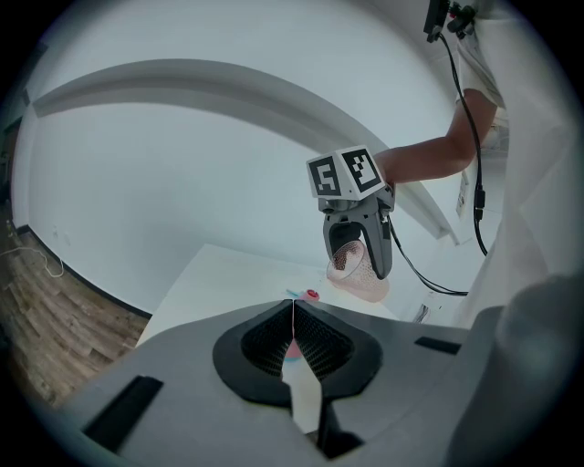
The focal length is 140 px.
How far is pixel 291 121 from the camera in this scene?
555 mm

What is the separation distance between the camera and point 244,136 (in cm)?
52.4

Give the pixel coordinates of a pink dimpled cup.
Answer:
[360, 285]

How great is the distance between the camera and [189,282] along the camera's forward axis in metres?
0.307

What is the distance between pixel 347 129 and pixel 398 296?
1.653 meters

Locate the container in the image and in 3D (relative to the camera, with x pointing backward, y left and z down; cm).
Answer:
(312, 295), at (-22.7, -3.7, 11.0)

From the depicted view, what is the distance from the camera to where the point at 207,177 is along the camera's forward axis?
1.740 ft

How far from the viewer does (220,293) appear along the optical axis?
323mm

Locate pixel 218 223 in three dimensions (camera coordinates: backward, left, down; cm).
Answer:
(-59.3, 33.6, -4.5)

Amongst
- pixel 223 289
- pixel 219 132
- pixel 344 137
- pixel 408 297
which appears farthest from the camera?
pixel 408 297

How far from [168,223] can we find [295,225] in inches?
24.78

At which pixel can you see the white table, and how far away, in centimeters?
(219, 279), 37.1 centimeters

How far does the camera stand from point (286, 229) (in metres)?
0.685

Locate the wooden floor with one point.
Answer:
(55, 319)

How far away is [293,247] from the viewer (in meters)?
0.720

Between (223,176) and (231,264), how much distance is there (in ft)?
1.260

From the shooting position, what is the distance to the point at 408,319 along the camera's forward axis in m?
1.552

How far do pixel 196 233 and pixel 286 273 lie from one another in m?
0.456

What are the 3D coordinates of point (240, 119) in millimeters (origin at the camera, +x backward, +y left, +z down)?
(-497, 229, -510)

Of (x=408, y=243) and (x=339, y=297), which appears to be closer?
(x=339, y=297)

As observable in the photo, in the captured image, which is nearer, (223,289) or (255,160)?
(223,289)
